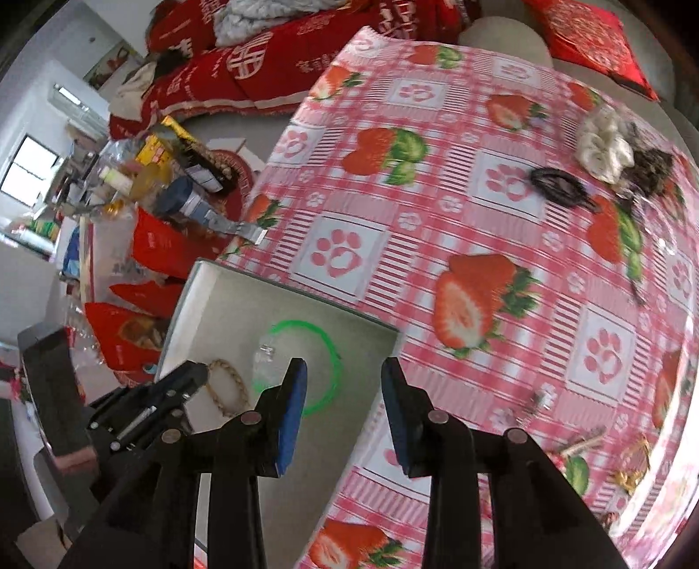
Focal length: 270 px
Input: Given the surface at 431,417 and the pink checked cloth at 504,226, return the one farther from the camera. Reply in plain English.
Output: Of the surface at 431,417 and the pink checked cloth at 504,226, the one farther from the camera is the pink checked cloth at 504,226.
Input: Between the surface at 172,98 and the surface at 499,161, how far is it? Round it. Reply in plain English.
Output: The Euclidean distance from the surface at 499,161 to the surface at 172,98 measures 1.87 metres.
Input: Which is the far one, the surface at 172,98 or the surface at 445,176? Reply in plain English.
Output: From the camera's viewpoint, the farther of the surface at 172,98 and the surface at 445,176 is the surface at 172,98.
Input: What's the camera's distance to the surface at 239,177? Round it. Reply in plain English.
Output: The distance between the lens and the surface at 239,177 is 0.62 metres.
